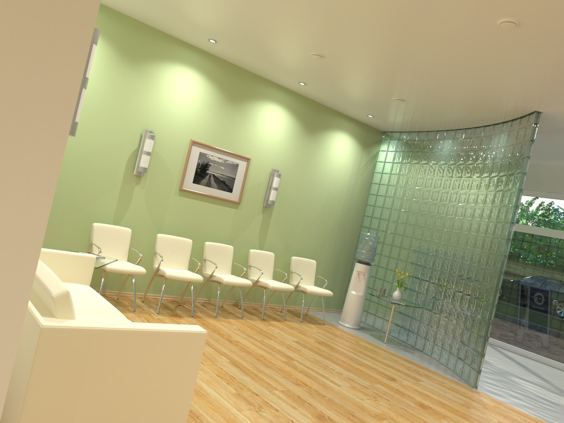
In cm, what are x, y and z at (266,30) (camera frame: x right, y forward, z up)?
(-16, 522, 193)

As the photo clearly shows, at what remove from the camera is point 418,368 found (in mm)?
6089

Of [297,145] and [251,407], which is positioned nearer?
[251,407]

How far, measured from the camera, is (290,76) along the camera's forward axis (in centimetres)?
670

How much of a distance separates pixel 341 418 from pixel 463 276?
3.44 m

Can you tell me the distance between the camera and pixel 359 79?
6135 mm

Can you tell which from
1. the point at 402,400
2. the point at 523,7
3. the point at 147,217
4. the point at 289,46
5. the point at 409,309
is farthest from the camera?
the point at 409,309

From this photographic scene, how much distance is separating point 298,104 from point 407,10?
11.8 feet

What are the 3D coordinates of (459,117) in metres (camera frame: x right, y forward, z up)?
(2.45, 6.75, 1.31)

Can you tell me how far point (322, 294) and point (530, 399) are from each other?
9.72 feet

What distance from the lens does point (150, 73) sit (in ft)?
19.9

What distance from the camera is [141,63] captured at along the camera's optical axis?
5970 millimetres

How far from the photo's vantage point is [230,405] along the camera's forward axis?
3636 mm

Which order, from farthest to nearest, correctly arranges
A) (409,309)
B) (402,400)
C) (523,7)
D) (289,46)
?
(409,309), (289,46), (402,400), (523,7)

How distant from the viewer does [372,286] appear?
8.31 metres

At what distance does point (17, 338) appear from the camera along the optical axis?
1720mm

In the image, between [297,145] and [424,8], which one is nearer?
[424,8]

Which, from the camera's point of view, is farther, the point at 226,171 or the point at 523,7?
the point at 226,171

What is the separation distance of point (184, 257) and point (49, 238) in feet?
5.30

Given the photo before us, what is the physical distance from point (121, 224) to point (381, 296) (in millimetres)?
3908

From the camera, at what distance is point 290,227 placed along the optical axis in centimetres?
778

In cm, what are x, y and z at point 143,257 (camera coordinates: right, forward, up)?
(-179, 633, -60)

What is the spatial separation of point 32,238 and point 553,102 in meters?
5.44
